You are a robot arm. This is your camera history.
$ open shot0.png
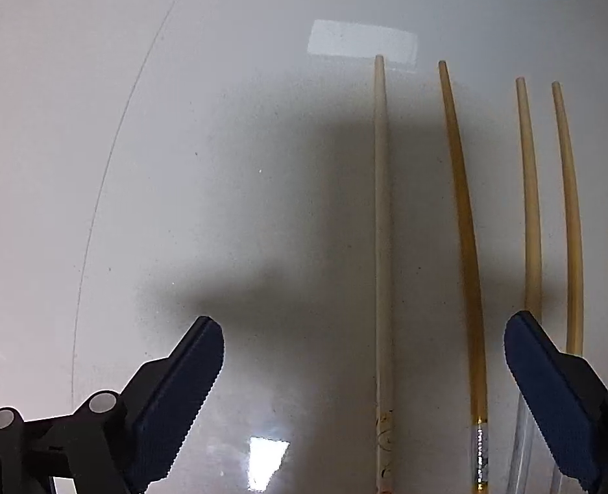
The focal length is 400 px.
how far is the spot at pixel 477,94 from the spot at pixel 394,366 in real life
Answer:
14 cm.
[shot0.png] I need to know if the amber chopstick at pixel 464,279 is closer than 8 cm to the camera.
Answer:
Nope.
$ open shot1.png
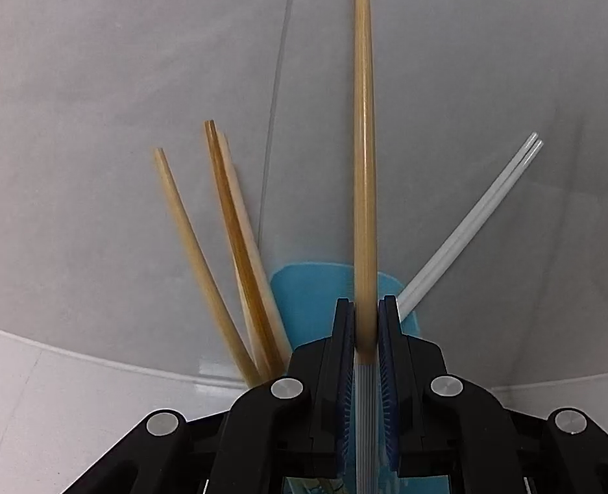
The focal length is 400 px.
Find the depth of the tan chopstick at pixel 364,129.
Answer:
13 cm.
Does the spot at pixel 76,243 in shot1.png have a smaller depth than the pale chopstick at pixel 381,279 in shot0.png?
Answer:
Nope.
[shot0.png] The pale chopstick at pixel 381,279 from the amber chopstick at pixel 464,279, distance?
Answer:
4 cm.
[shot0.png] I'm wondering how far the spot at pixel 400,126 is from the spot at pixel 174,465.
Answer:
19 cm.
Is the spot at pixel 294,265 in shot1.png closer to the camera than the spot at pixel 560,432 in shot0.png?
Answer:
Nope.
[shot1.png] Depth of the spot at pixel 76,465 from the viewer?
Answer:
21 cm.
